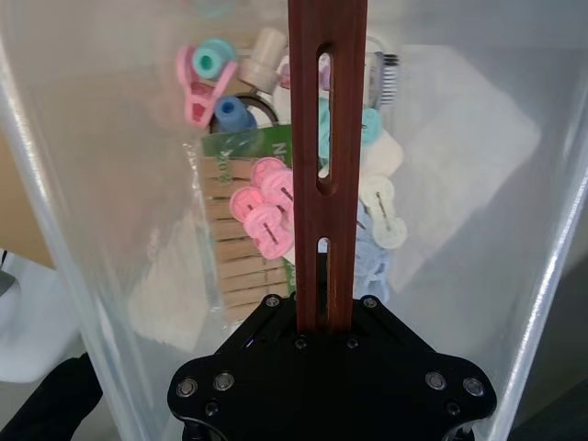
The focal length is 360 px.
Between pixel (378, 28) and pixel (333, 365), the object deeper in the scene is pixel (378, 28).
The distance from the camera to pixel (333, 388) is eleven centimetres.
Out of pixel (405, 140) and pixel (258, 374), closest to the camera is pixel (258, 374).
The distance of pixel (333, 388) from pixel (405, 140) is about thirty-three centimetres.
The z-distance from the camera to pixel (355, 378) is eleven centimetres.
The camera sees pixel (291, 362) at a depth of twelve centimetres.
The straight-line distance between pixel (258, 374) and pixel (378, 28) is thirty-four centimetres.
